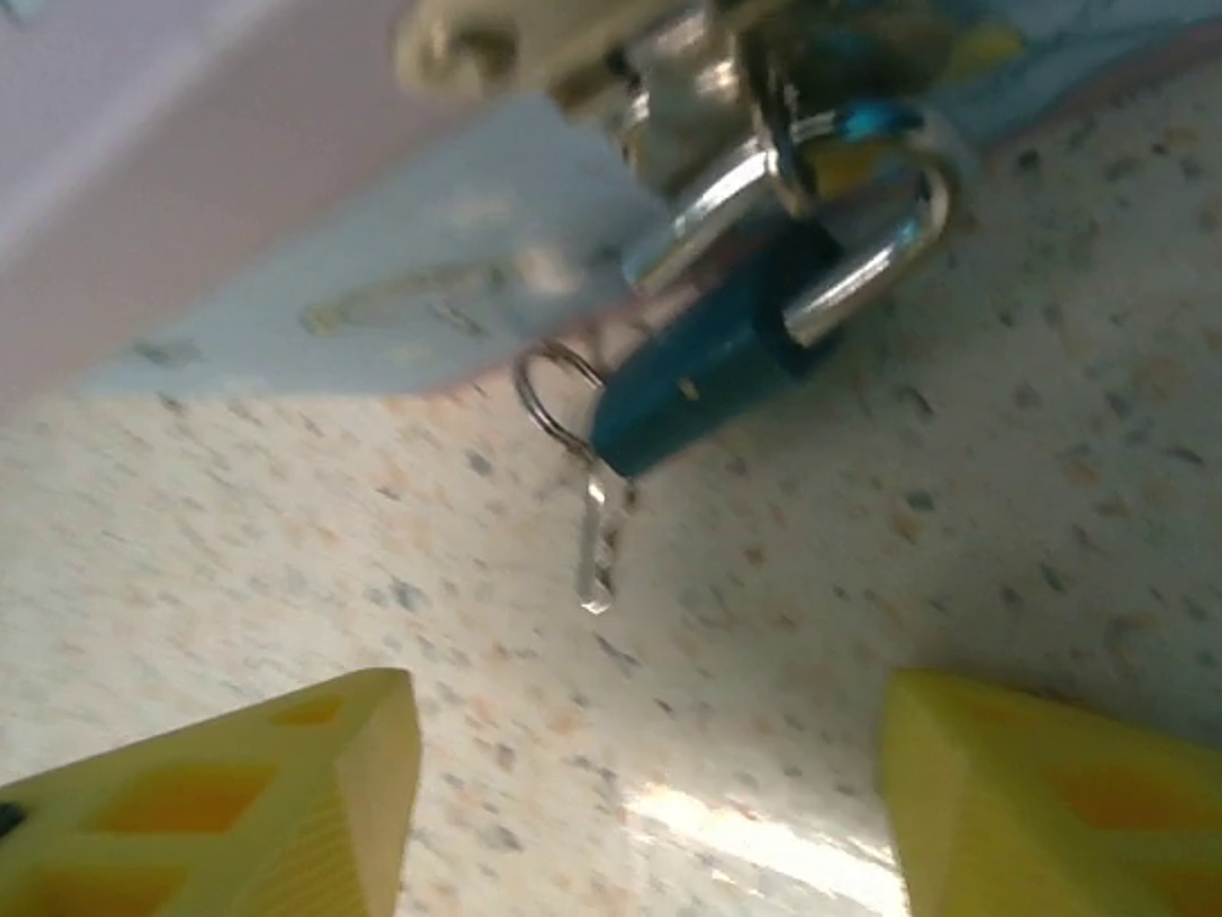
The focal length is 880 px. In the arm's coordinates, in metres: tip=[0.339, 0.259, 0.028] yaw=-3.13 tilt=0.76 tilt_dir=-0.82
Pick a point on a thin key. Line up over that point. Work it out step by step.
Thin key: at (600, 540)
Spot straight below the gripper: (721, 678)
Offset right in the image ≈ -0.018 m
Offset up in the image ≈ 0.016 m
Image right, in the arm's axes = (cos(yaw), sin(yaw)) = (cos(-3.13), sin(-3.13)) = (-1.000, -0.012)
Image up, in the arm's axes = (-sin(yaw), cos(yaw)) = (0.012, -1.000)
Move = offset right · image right + offset up · image up = -0.018 · (-1.000, -0.012) + 0.016 · (0.012, -1.000) = (0.018, -0.016) m
Target = tip + move = (0.339, 0.259) + (0.018, -0.016) = (0.357, 0.243) m
Length of the move = √(0.018² + (-0.016)²) = 0.024 m
Already lined up (within 0.02 m)? 0.024 ≥ 0.02, so no
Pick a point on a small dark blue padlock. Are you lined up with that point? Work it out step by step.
Small dark blue padlock: at (710, 374)
Spot straight below the gripper: (721, 678)
Offset right in the image ≈ 0.012 m
Offset up in the image ≈ 0.035 m
Image right, in the arm's axes = (cos(yaw), sin(yaw)) = (cos(-3.13), sin(-3.13)) = (-1.000, -0.012)
Image up, in the arm's axes = (-sin(yaw), cos(yaw)) = (0.012, -1.000)
Move = offset right · image right + offset up · image up = 0.012 · (-1.000, -0.012) + 0.035 · (0.012, -1.000) = (-0.012, -0.035) m
Target = tip + move = (0.339, 0.259) + (-0.012, -0.035) = (0.327, 0.224) m
Length of the move = √((-0.012)² + (-0.035)²) = 0.037 m
Lined up (within 0.02 m)? 0.037 ≥ 0.02, so no
